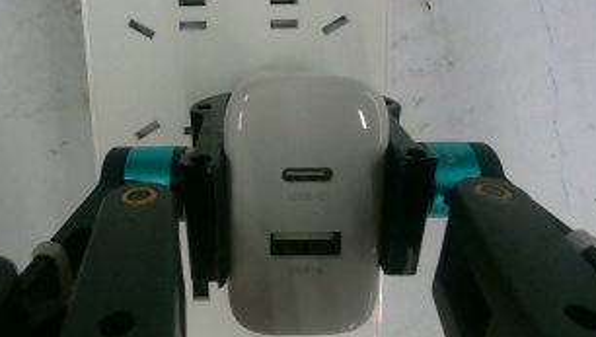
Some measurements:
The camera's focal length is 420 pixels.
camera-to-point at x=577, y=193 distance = 0.171 metres
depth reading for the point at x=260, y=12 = 0.115 metres
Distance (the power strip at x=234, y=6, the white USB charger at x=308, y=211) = 0.061 metres
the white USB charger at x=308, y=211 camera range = 0.093 metres
